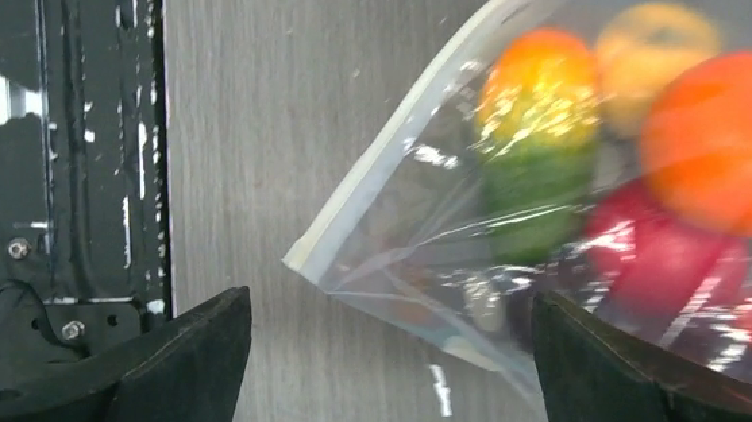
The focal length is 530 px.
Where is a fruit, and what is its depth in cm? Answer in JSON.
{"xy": [737, 138], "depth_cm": 20.7}
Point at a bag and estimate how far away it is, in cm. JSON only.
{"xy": [606, 147], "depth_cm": 24.6}
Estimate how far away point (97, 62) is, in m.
0.293
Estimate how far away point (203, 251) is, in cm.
30.0
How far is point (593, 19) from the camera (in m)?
0.313
